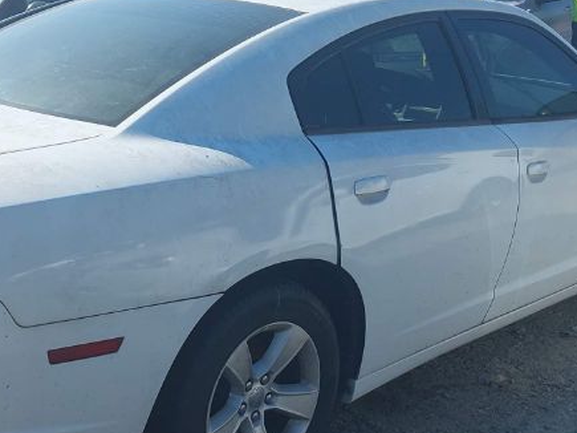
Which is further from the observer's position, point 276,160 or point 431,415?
point 431,415

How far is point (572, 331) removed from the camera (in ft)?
15.6

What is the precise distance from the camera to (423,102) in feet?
11.6

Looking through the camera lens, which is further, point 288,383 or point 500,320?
point 500,320

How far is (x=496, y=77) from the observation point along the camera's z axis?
3872 mm

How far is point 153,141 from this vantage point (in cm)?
267

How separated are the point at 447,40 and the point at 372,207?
948 mm

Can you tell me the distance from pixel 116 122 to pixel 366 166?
85cm

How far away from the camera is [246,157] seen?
2774mm

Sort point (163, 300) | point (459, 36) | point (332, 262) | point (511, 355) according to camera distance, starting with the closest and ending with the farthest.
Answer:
point (163, 300), point (332, 262), point (459, 36), point (511, 355)

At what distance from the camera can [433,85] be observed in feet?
11.8

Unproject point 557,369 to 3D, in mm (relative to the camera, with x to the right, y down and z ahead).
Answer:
(1192, 685, 4308)

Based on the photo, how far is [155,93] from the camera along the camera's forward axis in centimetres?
287

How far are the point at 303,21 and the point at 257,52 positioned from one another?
0.27 metres

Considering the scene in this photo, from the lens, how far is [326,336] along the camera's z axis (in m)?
3.05

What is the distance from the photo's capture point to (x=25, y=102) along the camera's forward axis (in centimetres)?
303

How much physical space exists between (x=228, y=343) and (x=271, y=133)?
67 centimetres

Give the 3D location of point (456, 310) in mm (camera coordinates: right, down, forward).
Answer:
(633, 355, 3623)

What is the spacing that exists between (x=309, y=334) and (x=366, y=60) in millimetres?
1006

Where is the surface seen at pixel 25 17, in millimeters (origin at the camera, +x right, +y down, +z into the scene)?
(-1117, -846, 3909)

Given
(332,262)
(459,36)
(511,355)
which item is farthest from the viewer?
(511,355)

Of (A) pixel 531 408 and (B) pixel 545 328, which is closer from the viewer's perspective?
(A) pixel 531 408

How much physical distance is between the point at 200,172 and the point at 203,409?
681 millimetres
